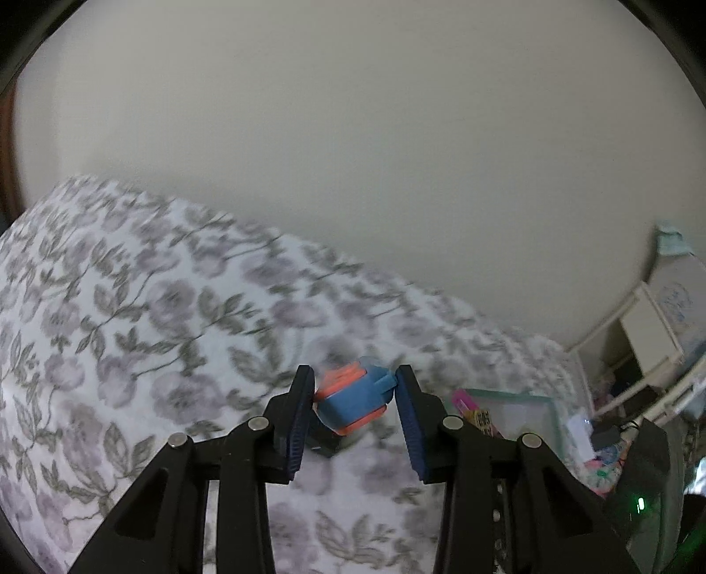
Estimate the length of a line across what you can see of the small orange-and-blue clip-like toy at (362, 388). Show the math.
Actual span ≈ 3.6 cm
Opposite edges: (317, 415), (392, 372)
Span in pixels = √((392 - 317)² + (415 - 372)²) = 86 px
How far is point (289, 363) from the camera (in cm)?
27.6
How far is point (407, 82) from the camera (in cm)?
25.5
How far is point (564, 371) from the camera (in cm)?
45.7
